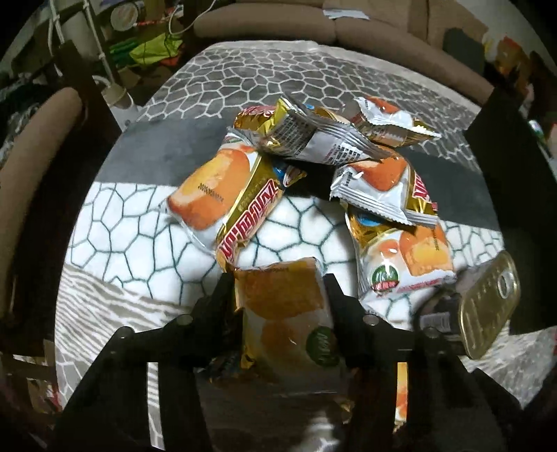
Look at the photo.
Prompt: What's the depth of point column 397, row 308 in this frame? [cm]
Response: 13.3 centimeters

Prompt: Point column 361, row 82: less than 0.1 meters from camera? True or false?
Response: false

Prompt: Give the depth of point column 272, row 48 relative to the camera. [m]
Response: 0.309 meters

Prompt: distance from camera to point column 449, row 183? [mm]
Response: 189 millimeters

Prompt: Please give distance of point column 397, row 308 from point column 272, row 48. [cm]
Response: 44.6 centimeters

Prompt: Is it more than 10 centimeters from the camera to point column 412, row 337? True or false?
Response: false

